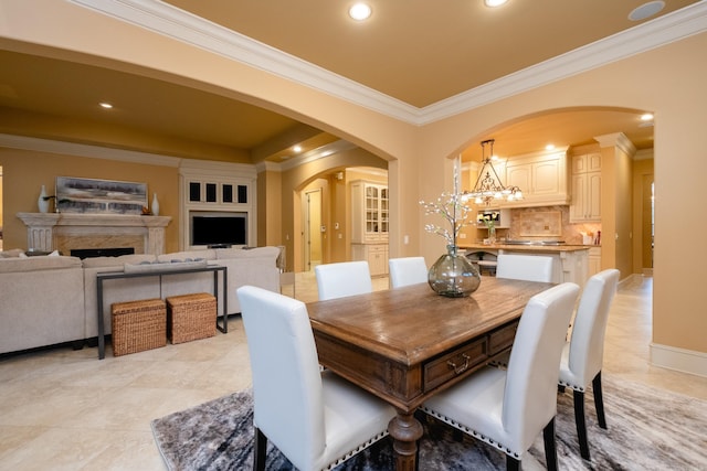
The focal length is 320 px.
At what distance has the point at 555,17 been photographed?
2438mm

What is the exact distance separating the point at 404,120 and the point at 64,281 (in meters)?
4.14

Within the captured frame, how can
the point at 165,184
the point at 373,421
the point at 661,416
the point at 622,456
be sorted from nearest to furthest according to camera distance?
the point at 373,421
the point at 622,456
the point at 661,416
the point at 165,184

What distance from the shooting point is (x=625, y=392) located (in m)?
2.26

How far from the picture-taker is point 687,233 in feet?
8.32

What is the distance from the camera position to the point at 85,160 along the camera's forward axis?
5949 mm

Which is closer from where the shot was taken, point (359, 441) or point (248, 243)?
point (359, 441)

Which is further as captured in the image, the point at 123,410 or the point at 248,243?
the point at 248,243

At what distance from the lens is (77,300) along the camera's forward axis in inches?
118

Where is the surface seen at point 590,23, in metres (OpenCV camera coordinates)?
(1.91, -1.71, 2.54)

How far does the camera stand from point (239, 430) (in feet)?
6.06

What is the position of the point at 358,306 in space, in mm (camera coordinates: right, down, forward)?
(28, 396, 1764)

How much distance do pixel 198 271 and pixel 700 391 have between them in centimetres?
446

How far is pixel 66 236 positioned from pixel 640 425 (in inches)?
315

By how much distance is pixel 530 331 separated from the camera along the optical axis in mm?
1100

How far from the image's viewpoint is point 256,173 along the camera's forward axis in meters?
7.83

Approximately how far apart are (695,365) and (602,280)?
1969mm

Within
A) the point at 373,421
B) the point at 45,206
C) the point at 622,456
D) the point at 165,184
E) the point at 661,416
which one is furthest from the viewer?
the point at 165,184

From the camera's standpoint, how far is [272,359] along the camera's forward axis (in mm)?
1146

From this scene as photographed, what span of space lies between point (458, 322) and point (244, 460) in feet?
4.23

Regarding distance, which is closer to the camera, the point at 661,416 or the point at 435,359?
the point at 435,359

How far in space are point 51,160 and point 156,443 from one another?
6353 millimetres

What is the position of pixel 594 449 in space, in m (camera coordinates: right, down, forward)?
(1.28, 1.14, 1.67)
